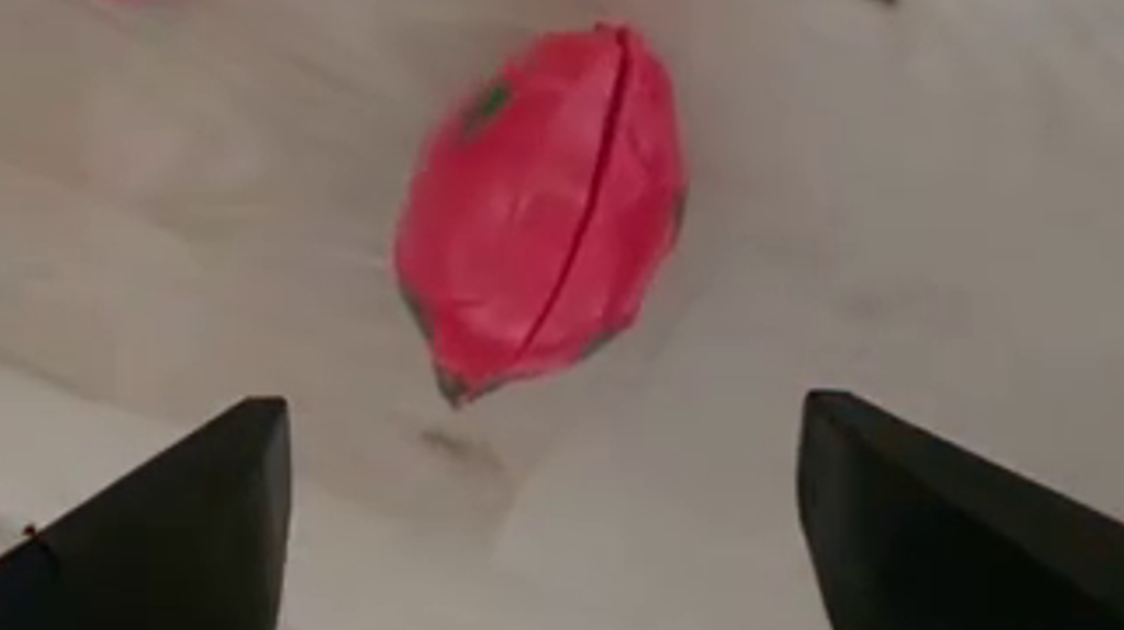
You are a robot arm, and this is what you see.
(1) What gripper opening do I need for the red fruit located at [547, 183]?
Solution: 5.3 cm
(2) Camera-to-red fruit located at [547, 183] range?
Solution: 18.8 cm
